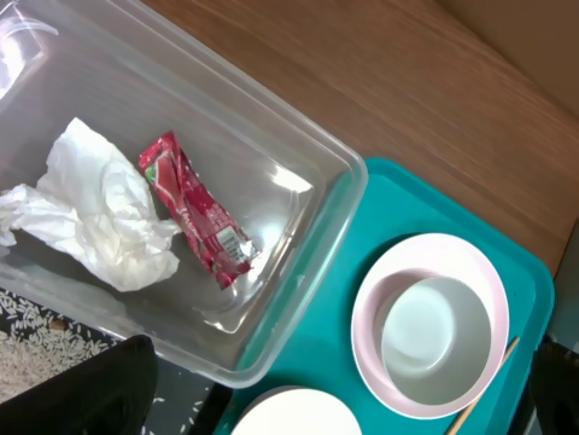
Input: Can you estimate how far the white napkin at pixel (86, 212) is from the pink bowl at pixel (432, 255) (cm)? Leave out the unit.
Output: 31
Input: Could you tell me the width of the red wrapper (cm)? Leave out the unit.
Output: 3
Input: How long is the red wrapper (cm)? Leave out the unit.
Output: 13
Input: Along the viewing direction, how far away is the pink bowl (cm)? Leave out the unit.
Output: 42
